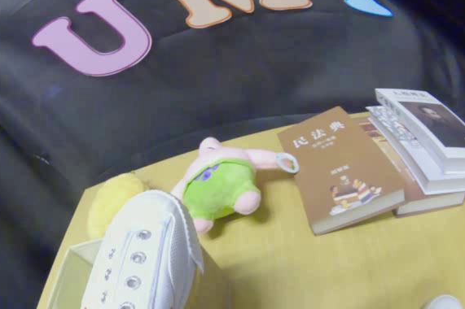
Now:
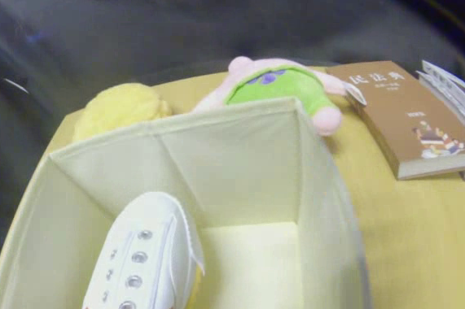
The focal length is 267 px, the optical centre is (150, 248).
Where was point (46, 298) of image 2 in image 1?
out of view
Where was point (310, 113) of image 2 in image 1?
[234, 199]
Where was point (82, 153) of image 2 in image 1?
[86, 248]
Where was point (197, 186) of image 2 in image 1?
hidden
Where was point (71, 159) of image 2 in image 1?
[81, 250]
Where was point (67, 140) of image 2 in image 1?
[86, 214]
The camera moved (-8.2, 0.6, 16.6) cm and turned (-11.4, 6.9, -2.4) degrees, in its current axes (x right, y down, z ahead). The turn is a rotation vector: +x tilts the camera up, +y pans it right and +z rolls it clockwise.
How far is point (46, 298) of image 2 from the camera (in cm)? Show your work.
Same point in image 1: out of view, so can't triangulate
Estimated depth ≈ 18.9 cm
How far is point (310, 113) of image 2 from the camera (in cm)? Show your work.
Same point in image 1: (234, 199)
Lens distortion: too large to triangulate
Estimated depth ≈ 21.2 cm
